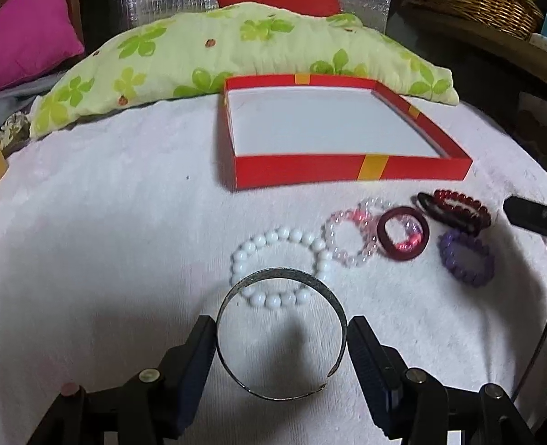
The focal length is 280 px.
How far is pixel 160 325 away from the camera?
6.14 inches

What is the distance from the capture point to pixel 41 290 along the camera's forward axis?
163mm

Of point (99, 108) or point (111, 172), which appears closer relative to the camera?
point (111, 172)

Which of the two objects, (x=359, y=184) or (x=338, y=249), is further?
(x=359, y=184)

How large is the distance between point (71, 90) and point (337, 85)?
1.590 ft

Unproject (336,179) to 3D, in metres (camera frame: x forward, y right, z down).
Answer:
(0.253, 0.057, -0.040)

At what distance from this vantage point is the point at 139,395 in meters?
0.06

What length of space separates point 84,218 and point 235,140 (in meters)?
0.18

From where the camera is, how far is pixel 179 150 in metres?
0.30

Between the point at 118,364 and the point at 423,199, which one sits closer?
the point at 118,364

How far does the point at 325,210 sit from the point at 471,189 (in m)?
0.19

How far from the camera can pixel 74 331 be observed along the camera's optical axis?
145 mm

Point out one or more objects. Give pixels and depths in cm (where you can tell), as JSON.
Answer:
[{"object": "silver cuff bangle", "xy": [282, 334]}, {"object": "red box", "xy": [302, 171], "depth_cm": 24.0}, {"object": "towel", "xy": [97, 256], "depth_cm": 18.9}]

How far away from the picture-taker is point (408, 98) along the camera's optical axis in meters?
0.49

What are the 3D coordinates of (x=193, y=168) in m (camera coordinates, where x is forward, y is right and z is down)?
(0.271, -0.080, -0.055)

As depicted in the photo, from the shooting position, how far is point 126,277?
178mm

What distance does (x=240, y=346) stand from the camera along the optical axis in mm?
150

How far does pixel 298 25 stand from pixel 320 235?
1.458ft
